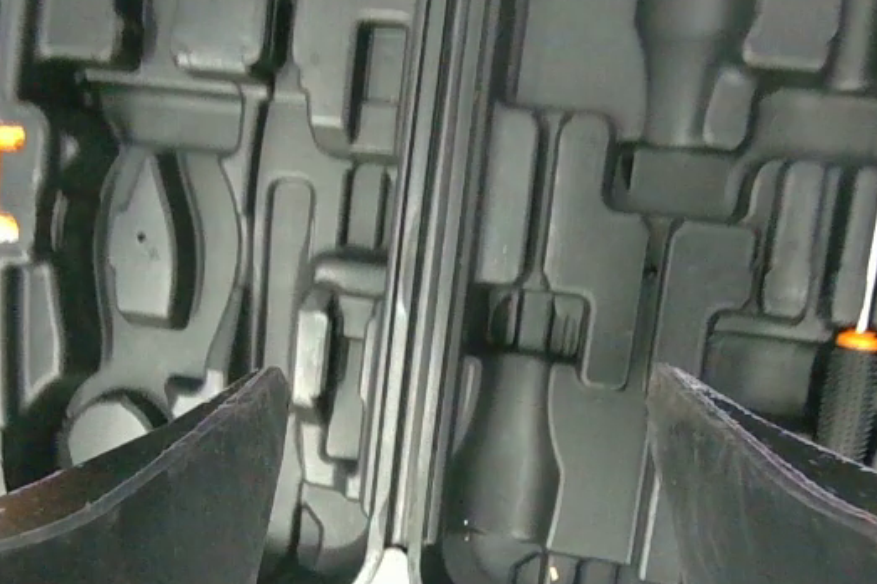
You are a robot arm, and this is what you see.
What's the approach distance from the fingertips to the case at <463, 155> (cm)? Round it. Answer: 8
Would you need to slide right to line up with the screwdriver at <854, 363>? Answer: yes
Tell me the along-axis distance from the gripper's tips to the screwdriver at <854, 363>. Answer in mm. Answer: 31
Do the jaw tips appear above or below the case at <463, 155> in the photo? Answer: below
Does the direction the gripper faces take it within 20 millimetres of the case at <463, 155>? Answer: yes
